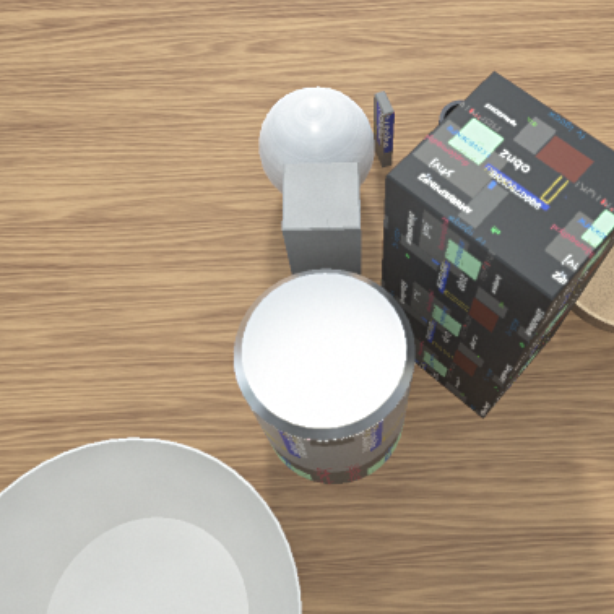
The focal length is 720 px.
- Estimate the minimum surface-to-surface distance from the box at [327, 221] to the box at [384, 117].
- 7 cm
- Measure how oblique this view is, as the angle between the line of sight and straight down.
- 24°
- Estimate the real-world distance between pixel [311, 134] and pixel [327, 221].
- 9 cm
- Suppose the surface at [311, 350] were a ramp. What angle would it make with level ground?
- 0°
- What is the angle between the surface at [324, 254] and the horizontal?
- 90°
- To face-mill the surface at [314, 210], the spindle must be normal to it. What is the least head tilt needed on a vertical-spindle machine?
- 0°
